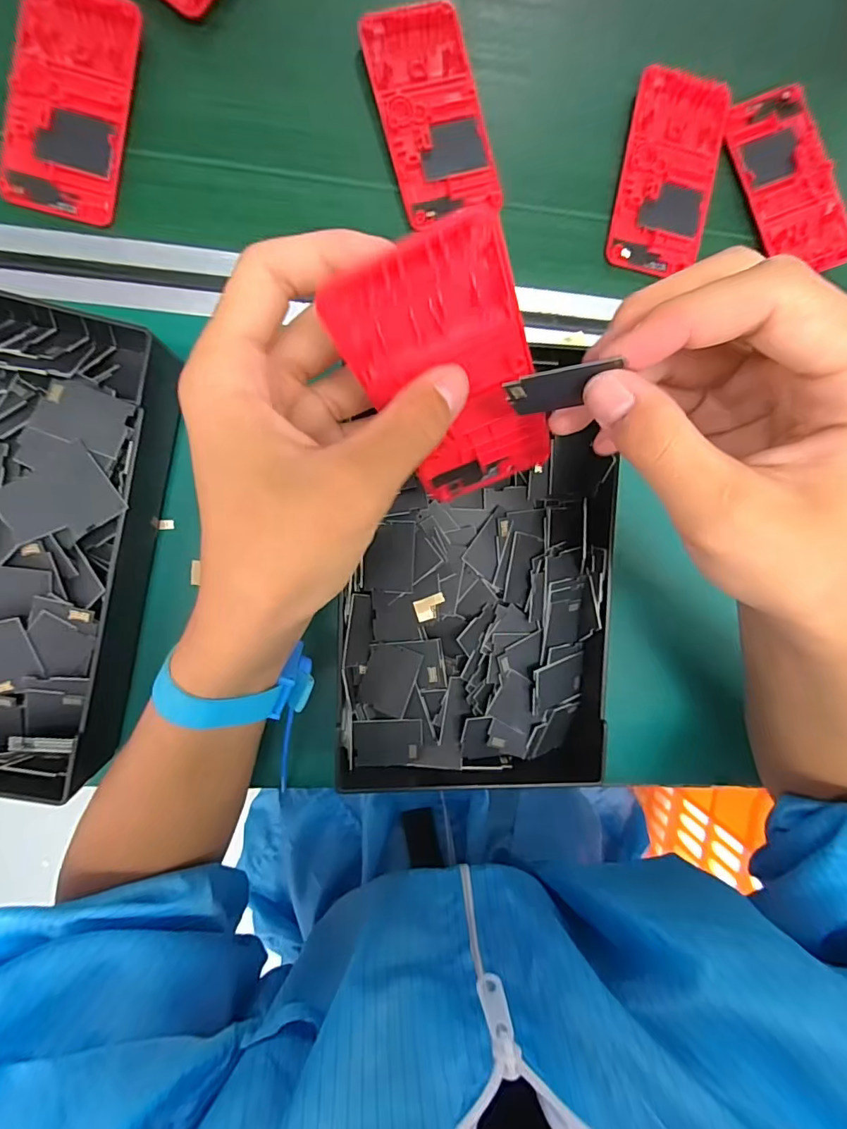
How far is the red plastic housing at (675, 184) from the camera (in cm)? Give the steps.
Edges: (687, 72), (645, 274)
Actual size ≈ 13.5 cm
Apparent size = √((687 − 645)² + (274 − 72)²) = 206 px
Focal length ≈ 490 px
Depth = focal length × actual size / apparent size = 490 × 13.5 / 206 = 32.1 cm
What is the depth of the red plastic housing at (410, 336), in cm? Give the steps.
Edges: (400, 241), (495, 483)
Actual size ≈ 10.3 cm
Apparent size = √((495 − 400)² + (483 − 241)²) = 260 px
Depth = focal length × actual size / apparent size = 490 × 10.3 / 260 = 19.4 cm
